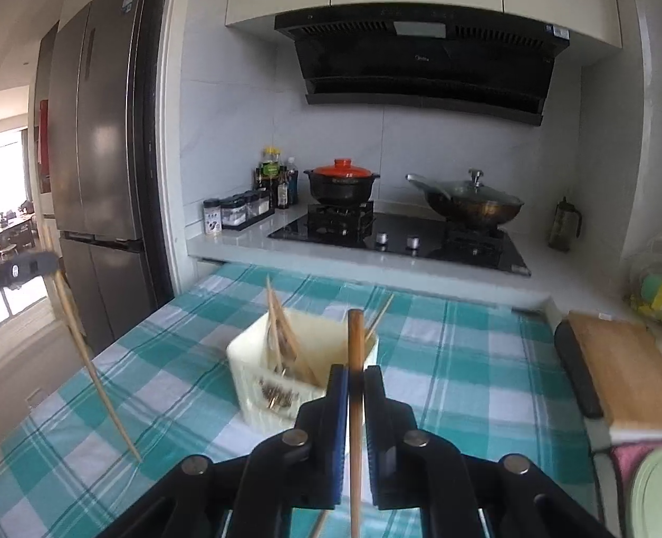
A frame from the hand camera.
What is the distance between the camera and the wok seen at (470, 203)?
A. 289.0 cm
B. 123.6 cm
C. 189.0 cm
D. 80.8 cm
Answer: D
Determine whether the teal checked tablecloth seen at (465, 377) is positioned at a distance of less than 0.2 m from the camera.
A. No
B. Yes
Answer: A
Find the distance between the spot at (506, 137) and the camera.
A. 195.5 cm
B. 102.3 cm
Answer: B
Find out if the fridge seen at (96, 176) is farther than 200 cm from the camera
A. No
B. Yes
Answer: A
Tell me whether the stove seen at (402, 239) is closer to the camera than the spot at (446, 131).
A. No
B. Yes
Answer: B
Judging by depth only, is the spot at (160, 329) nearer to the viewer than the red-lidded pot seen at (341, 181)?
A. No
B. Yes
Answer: B
